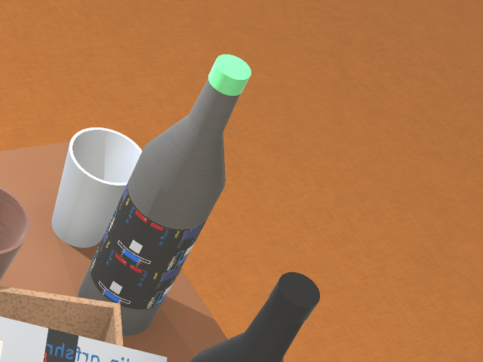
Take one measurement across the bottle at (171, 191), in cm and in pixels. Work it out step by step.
Physical span ≈ 7.3 cm
Edge pixels: (133, 172), (210, 211)
Span in the image = √((210 − 133)² + (211 − 172)²) = 86 px
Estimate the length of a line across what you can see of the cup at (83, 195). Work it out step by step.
Physical span ≈ 11.7 cm
Edge pixels: (63, 240), (113, 131)
Span in the image = √((113 − 63)² + (240 − 131)²) = 120 px
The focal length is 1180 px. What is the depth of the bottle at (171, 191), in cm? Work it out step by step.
Depth = focal length × physical span ÷ span in the image = 1180 × 7.3 ÷ 86 = 100.2 cm
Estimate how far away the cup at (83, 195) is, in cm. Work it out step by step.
Depth = focal length × physical span ÷ span in the image = 1180 × 11.7 ÷ 120 = 115.0 cm
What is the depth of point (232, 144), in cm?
239.9
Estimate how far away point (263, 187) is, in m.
2.341
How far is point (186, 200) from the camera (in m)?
0.975
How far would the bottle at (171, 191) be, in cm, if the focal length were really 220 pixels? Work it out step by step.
Depth = focal length × physical span ÷ span in the image = 220 × 7.3 ÷ 86 = 18.7 cm
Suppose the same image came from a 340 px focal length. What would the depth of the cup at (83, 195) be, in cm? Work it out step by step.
Depth = focal length × physical span ÷ span in the image = 340 × 11.7 ÷ 120 = 33.1 cm
